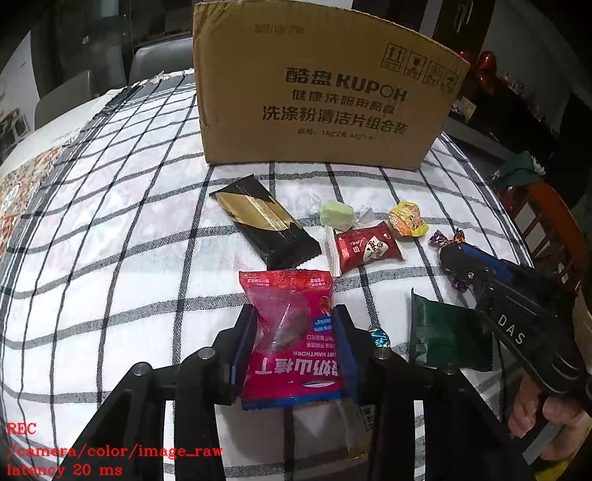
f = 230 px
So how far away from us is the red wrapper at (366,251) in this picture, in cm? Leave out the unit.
14.5

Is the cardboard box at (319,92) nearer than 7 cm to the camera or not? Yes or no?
No.

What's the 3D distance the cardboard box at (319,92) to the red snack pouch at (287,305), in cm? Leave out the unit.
15.5

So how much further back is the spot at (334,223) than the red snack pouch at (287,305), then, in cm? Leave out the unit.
5.4

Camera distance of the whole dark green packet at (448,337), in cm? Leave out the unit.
12.1

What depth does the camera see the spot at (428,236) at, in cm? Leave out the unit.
18.5

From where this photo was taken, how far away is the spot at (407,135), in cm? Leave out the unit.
19.3

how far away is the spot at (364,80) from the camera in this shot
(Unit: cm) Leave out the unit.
14.3

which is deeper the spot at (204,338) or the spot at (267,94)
spot at (267,94)

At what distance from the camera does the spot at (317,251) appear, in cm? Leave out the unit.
15.7

